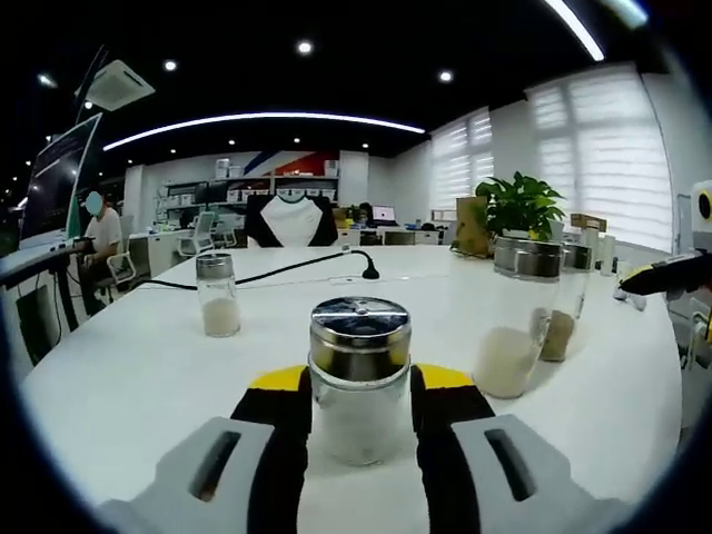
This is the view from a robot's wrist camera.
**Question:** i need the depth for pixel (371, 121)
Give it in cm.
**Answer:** 331.5

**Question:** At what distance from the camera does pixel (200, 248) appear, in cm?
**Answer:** 248.1

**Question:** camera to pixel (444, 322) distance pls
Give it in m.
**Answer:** 0.290

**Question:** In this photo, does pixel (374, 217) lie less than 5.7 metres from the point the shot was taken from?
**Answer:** Yes.

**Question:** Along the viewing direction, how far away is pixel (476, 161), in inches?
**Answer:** 112.4

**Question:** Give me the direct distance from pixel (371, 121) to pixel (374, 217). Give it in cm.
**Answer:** 164.9

